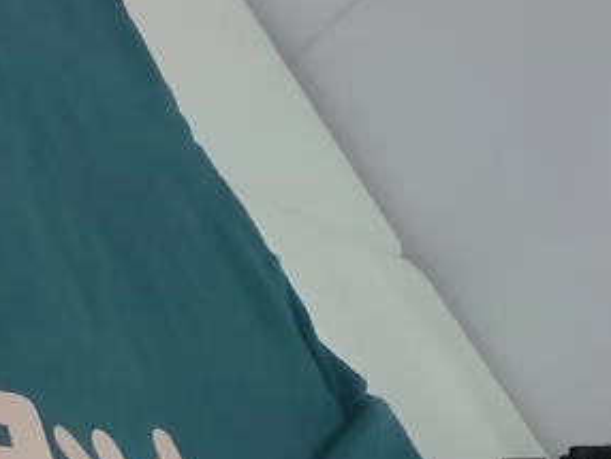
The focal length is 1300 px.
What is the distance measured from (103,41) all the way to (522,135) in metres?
0.341

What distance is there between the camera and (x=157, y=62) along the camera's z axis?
2.265 ft

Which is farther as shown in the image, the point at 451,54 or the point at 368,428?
the point at 451,54

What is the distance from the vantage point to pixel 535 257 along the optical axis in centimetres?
86.9

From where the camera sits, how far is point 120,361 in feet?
1.454

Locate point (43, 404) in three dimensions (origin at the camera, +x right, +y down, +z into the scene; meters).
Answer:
(-0.078, 0.053, 0.385)

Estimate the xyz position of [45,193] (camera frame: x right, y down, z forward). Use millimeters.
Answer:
(-97, -14, 482)

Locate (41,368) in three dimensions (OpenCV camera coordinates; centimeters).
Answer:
(-8.2, 4.3, 39.7)

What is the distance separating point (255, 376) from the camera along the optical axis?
20.74 inches

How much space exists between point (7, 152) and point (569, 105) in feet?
1.586

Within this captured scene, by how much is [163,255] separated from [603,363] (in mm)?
401

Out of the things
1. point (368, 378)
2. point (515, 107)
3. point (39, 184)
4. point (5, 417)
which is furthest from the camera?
point (515, 107)

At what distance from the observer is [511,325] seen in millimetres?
872

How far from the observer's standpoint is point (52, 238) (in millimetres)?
463

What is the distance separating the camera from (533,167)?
87.6 centimetres

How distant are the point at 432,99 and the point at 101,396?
0.543 meters

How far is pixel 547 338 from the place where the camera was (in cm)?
85.9

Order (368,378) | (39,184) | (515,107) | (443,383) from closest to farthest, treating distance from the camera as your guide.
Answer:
(39,184), (368,378), (443,383), (515,107)

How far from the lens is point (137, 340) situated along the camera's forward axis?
18.24 inches

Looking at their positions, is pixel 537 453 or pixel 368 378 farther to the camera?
pixel 537 453

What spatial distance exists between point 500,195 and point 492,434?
183 mm

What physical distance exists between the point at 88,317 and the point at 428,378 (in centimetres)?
33.6

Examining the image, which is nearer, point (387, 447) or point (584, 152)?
point (387, 447)
